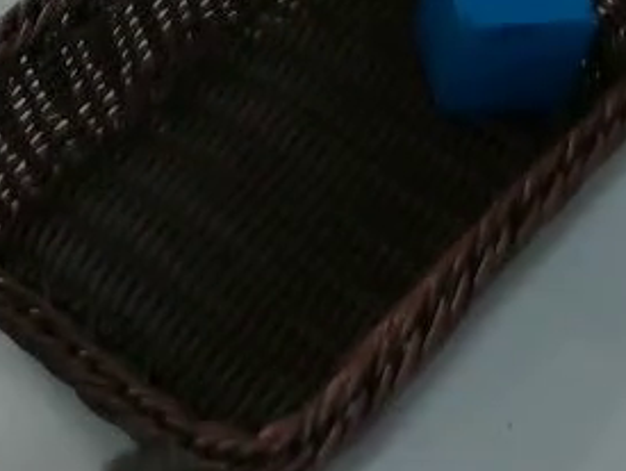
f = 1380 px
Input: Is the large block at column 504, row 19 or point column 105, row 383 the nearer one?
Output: point column 105, row 383
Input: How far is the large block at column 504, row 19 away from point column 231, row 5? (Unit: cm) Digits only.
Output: 11.9
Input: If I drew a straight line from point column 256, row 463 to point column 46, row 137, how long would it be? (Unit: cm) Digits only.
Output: 17.1
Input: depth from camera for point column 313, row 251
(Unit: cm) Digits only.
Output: 50.5
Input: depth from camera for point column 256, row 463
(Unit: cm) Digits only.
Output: 39.4
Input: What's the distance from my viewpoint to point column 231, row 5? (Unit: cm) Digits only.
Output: 56.2
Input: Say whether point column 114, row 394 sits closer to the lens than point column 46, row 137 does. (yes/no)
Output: yes
